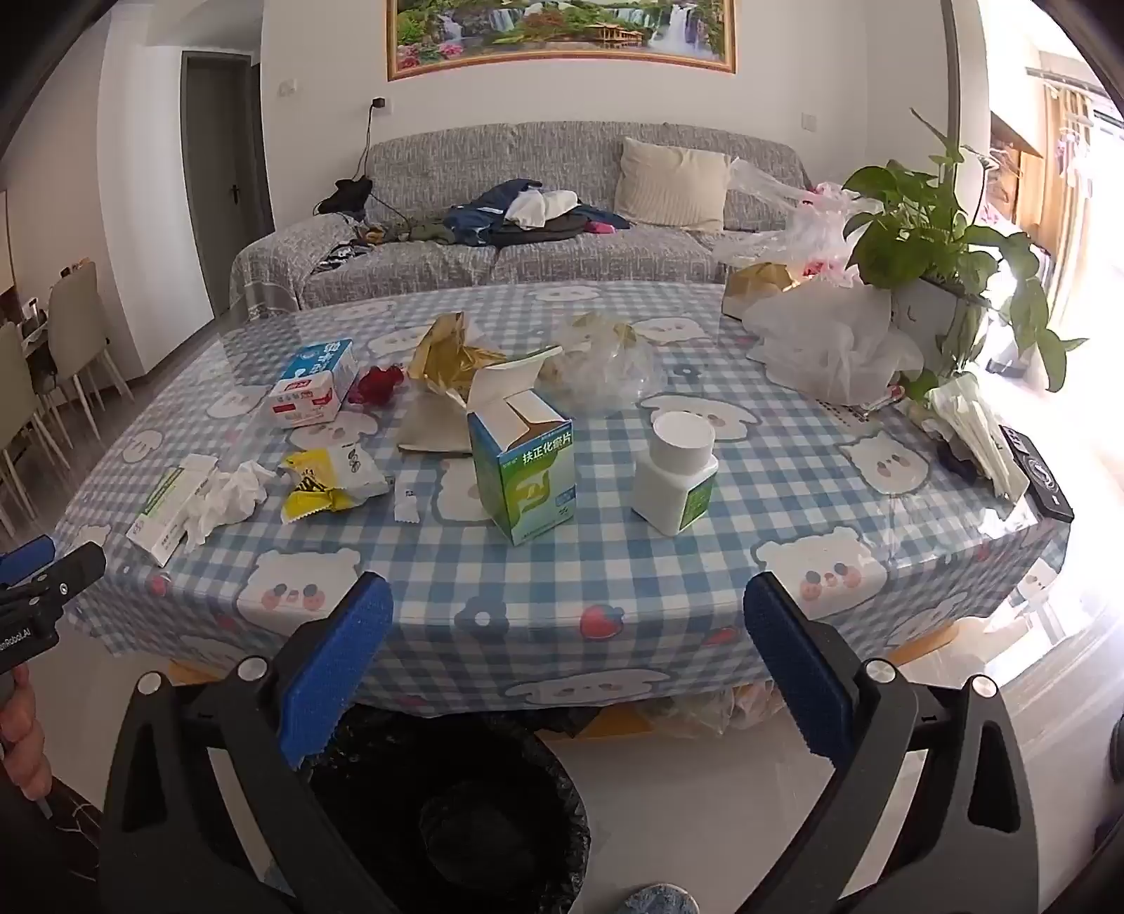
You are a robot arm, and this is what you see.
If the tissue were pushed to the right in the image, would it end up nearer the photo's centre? Yes
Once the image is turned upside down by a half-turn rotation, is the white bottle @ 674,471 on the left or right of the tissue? Left
